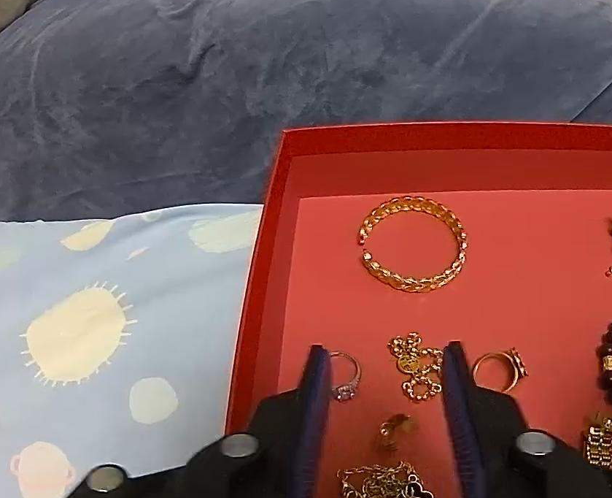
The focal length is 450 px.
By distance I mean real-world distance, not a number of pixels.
Euclidean the spot at pixel 341,146–the spot at pixel 550,421: 17.3 cm
the spot at pixel 388,272 / the spot at pixel 92,174 distance: 72.1 cm
more remote of the spot at pixel 550,421 and the spot at pixel 92,174: the spot at pixel 92,174
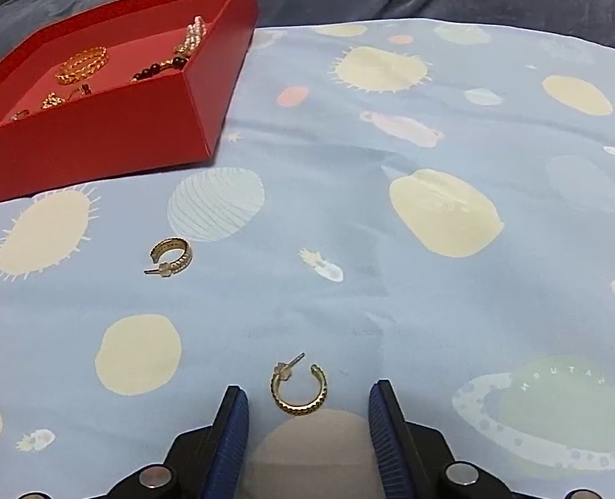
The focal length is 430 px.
Euclidean the spot at pixel 278,223–the spot at pixel 260,273: 2.6 cm
the spot at pixel 262,167 / the spot at pixel 380,104 distance: 8.2 cm
more remote of the spot at pixel 278,223 and the spot at pixel 597,407: the spot at pixel 278,223
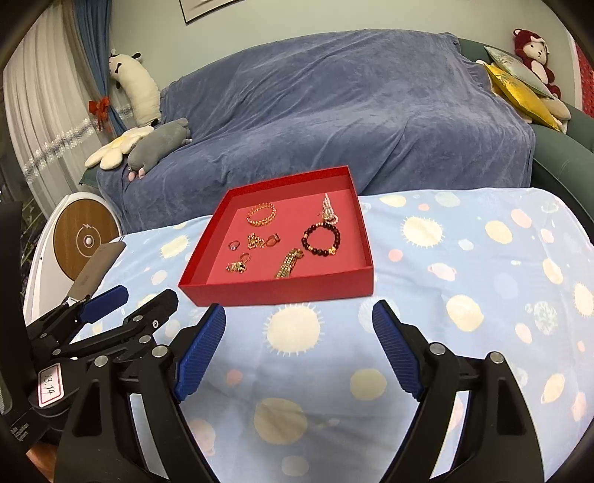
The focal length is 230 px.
Euclidean the spot at pixel 462,284–the spot at pixel 321,266: 18.4 cm
the spot at pixel 302,219 / the spot at pixel 322,117 distance: 68.2 cm
more remote of the spot at pixel 462,284 and the spot at pixel 201,261: the spot at pixel 201,261
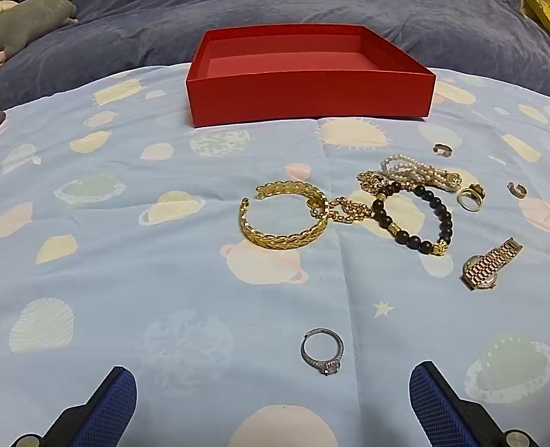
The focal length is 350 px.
Euclidean the spot at pixel 161,382–the spot at pixel 515,386: 18.1 cm
the spot at pixel 81,262 / the spot at pixel 457,311 distance: 23.0 cm
more remote of the spot at pixel 81,262 and the spot at pixel 215,18: the spot at pixel 215,18
